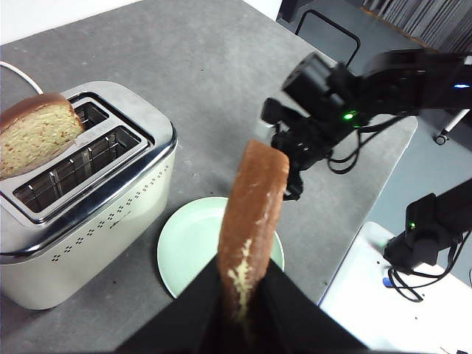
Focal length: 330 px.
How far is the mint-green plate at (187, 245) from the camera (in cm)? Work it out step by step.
Real size: about 16.6 cm
Opposite edges: (160, 272), (226, 198)
Apparent size = sqrt((226 - 160)^2 + (272 - 198)^2) = 99 px
Distance = focal length * real size / apparent size = 330 * 16.6 / 99 = 55.3 cm
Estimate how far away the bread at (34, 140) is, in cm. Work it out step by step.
Real size: about 6.6 cm
Opposite edges: (15, 105), (47, 162)
Apparent size = sqrt((47 - 15)^2 + (162 - 105)^2) = 65 px
Distance = focal length * real size / apparent size = 330 * 6.6 / 65 = 33.5 cm
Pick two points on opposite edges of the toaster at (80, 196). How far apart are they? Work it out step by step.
Real size: about 28.2 cm
Opposite edges: (9, 297), (147, 102)
Apparent size = sqrt((147 - 9)^2 + (297 - 102)^2) = 239 px
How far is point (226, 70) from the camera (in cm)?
84.1
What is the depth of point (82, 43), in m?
0.756
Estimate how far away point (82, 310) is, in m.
0.448
